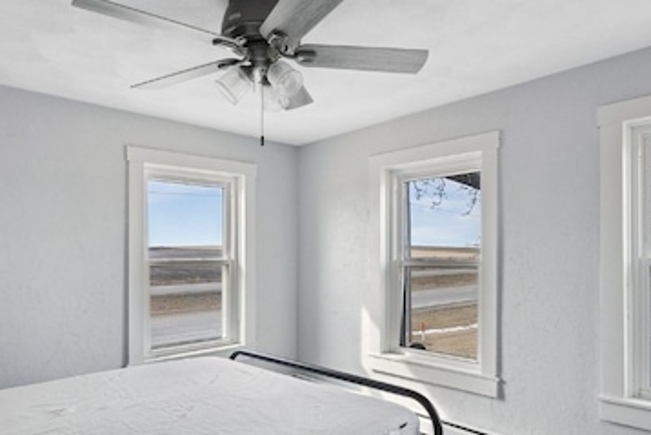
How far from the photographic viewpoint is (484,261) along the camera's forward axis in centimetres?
310

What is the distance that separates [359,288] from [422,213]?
0.79m

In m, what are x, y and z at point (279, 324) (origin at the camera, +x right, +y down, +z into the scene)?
(-0.42, 0.98, 4.21)

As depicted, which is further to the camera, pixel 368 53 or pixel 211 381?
pixel 211 381

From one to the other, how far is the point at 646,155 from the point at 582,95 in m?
0.47

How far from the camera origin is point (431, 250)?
11.9 feet

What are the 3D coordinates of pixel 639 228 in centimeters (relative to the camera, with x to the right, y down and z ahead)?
(166, 7, 253)

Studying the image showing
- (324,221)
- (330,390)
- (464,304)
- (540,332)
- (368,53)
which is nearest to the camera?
(368,53)

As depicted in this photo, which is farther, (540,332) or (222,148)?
(222,148)

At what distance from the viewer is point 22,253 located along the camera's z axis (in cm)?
291

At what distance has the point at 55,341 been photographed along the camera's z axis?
2985 mm

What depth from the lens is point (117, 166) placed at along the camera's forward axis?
334 centimetres

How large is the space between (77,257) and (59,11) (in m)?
1.62

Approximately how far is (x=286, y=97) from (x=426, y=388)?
2.35 m

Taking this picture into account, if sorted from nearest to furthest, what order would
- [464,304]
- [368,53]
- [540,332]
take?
[368,53]
[540,332]
[464,304]

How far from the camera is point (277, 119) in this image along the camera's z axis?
12.0 ft

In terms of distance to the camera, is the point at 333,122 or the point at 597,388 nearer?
the point at 597,388

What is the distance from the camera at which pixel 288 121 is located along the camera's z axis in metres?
3.70

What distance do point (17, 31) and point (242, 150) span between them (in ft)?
6.41

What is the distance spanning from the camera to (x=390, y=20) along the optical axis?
7.15ft

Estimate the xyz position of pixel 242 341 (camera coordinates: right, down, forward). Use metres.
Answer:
(-0.70, 1.05, 3.92)

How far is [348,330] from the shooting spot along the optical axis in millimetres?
3926

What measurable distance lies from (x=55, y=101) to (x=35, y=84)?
21 centimetres
